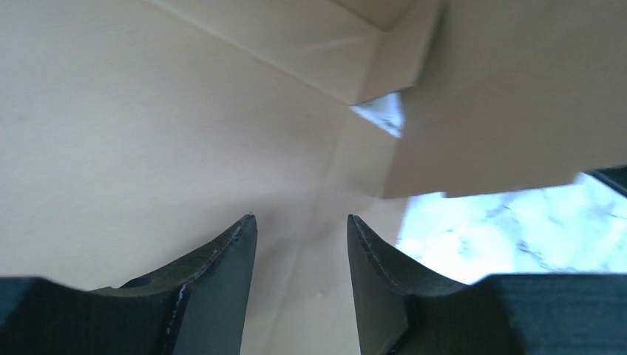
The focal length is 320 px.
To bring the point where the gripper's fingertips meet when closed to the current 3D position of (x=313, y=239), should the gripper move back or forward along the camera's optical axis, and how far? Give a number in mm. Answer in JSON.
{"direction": "forward", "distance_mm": 50}

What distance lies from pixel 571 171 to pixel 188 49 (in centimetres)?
19.2

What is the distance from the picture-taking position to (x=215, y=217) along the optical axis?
7.10 inches

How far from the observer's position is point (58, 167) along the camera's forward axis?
15.7 centimetres

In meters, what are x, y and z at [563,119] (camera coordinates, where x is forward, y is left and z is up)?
(0.111, -0.086, 0.022)

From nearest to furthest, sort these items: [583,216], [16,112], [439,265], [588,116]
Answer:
[588,116] < [16,112] < [439,265] < [583,216]

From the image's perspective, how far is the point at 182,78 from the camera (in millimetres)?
181

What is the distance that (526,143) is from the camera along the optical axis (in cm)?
12.2

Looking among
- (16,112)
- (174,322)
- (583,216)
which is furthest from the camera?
(583,216)

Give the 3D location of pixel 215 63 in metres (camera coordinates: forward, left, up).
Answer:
(0.189, 0.060, 0.069)

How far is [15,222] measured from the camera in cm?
14.9

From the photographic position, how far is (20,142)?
6.02 inches

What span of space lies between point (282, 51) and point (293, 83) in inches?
0.84

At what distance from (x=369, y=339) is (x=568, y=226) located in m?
0.283

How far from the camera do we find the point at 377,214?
216 millimetres

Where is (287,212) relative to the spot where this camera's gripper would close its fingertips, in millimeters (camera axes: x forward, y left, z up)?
(46, 11, 0)

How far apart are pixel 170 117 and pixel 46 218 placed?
77 millimetres

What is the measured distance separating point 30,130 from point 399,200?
21.2 cm

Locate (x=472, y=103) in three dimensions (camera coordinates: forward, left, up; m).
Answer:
(0.155, -0.076, 0.038)

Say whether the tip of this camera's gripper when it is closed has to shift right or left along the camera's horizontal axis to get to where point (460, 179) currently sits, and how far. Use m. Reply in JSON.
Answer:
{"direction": "right", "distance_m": 0.075}

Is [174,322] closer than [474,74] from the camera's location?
Yes

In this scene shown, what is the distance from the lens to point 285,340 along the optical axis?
0.613 ft

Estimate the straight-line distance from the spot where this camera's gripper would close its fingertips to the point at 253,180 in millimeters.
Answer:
54

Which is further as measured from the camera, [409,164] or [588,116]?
[409,164]

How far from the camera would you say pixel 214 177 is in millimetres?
182

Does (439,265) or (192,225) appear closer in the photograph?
(192,225)

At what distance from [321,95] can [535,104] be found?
123 millimetres
